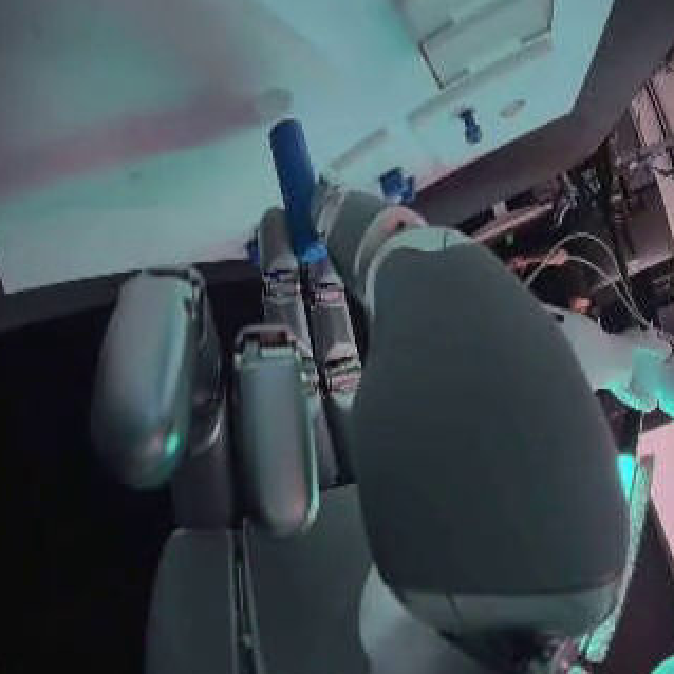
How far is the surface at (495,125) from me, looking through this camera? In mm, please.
203mm
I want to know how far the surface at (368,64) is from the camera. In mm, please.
117mm
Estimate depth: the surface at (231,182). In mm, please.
168mm
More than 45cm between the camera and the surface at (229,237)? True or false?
false
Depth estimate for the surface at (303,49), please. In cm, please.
9.8cm
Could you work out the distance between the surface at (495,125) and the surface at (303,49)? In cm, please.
19.8cm
